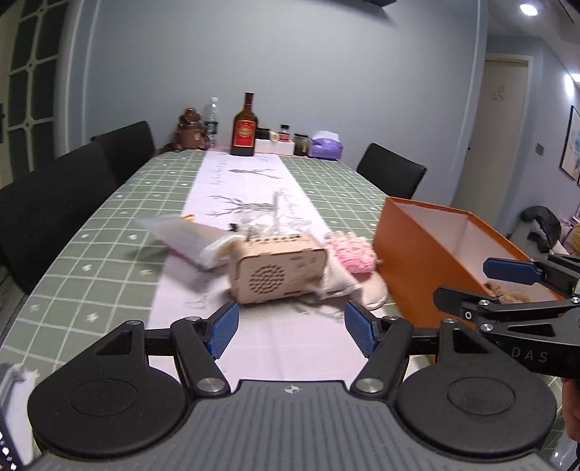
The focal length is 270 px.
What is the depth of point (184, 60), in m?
0.894
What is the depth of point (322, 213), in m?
0.612
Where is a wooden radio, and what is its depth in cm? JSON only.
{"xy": [279, 269], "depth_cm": 30.9}
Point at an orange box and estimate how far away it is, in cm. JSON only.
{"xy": [417, 261], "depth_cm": 32.4}
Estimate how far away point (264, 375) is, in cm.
23.8
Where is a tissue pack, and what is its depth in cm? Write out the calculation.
Position in the image: (324, 145)
Edges: (310, 143), (343, 147)
Size in the image = √((343 - 310)² + (147 - 143)²) = 33 px
Actual size ≈ 14.7 cm
Distance from the camera = focal length · actual size / size in the image = 270 · 14.7 / 33 = 120.3 cm
